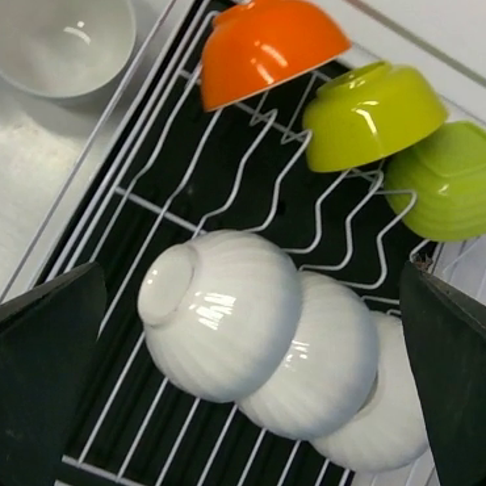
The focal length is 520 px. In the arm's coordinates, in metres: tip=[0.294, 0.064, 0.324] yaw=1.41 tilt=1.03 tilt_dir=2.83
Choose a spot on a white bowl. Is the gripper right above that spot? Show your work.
White bowl: pixel (221, 293)
Spot straight below the gripper: (195, 280)
Offset right in the image ≈ 0.014 m
Offset up in the image ≈ -0.008 m
Image right, in the arm's axes = (cos(yaw), sin(yaw)) = (cos(1.41), sin(1.41)) = (0.160, 0.987)
Image up, in the arm's axes = (-sin(yaw), cos(yaw)) = (-0.987, 0.160)
Move = offset right · image right + offset up · image up = 0.014 · (0.160, 0.987) + (-0.008) · (-0.987, 0.160) = (0.010, 0.013) m
New position = tip + move = (0.294, 0.064) + (0.010, 0.013) = (0.304, 0.077) m
Length of the move = √(0.010² + 0.013²) = 0.016 m
Lined up (within 0.02 m)? 0.016 < 0.02, so yes
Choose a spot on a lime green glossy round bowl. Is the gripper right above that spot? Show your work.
Lime green glossy round bowl: pixel (378, 109)
Spot straight below the gripper: (195, 280)
Offset right in the image ≈ 0.122 m
Offset up in the image ≈ 0.116 m
Image right, in the arm's axes = (cos(yaw), sin(yaw)) = (cos(1.41), sin(1.41)) = (0.160, 0.987)
Image up, in the arm's axes = (-sin(yaw), cos(yaw)) = (-0.987, 0.160)
Move = offset right · image right + offset up · image up = 0.122 · (0.160, 0.987) + 0.116 · (-0.987, 0.160) = (-0.095, 0.139) m
New position = tip + move = (0.294, 0.064) + (-0.095, 0.139) = (0.199, 0.203) m
Length of the move = √((-0.095)² + 0.139²) = 0.168 m
Lined up (within 0.02 m)? 0.168 ≥ 0.02, so no
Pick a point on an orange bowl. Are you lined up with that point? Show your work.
Orange bowl: pixel (276, 37)
Spot straight below the gripper: (195, 280)
Offset right in the image ≈ 0.048 m
Offset up in the image ≈ 0.157 m
Image right, in the arm's axes = (cos(yaw), sin(yaw)) = (cos(1.41), sin(1.41)) = (0.160, 0.987)
Image up, in the arm's axes = (-sin(yaw), cos(yaw)) = (-0.987, 0.160)
Move = offset right · image right + offset up · image up = 0.048 · (0.160, 0.987) + 0.157 · (-0.987, 0.160) = (-0.147, 0.072) m
New position = tip + move = (0.294, 0.064) + (-0.147, 0.072) = (0.147, 0.136) m
Length of the move = √((-0.147)² + 0.072²) = 0.164 m
Lined up (within 0.02 m)? 0.164 ≥ 0.02, so no
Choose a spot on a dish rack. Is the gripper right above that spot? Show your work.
Dish rack: pixel (159, 457)
Spot straight below the gripper: (195, 280)
Offset right in the image ≈ -0.016 m
Offset up in the image ≈ -0.131 m
Image right, in the arm's axes = (cos(yaw), sin(yaw)) = (cos(1.41), sin(1.41)) = (0.160, 0.987)
Image up, in the arm's axes = (-sin(yaw), cos(yaw)) = (-0.987, 0.160)
Move = offset right · image right + offset up · image up = -0.016 · (0.160, 0.987) + (-0.131) · (-0.987, 0.160) = (0.127, -0.037) m
New position = tip + move = (0.294, 0.064) + (0.127, -0.037) = (0.421, 0.027) m
Length of the move = √(0.127² + (-0.037)²) = 0.132 m
Lined up (within 0.02 m)? 0.132 ≥ 0.02, so no
